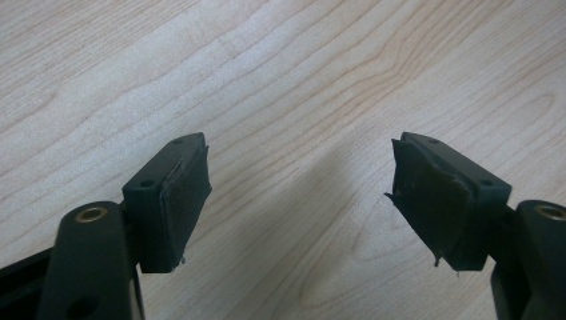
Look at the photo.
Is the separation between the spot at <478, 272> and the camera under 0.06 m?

no

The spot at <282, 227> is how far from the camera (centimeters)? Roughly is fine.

12 cm

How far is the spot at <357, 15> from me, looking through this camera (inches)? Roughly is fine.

5 in

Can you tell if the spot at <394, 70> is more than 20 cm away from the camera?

no

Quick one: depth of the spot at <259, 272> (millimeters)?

116 mm

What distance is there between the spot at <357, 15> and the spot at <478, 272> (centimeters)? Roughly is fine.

13 cm

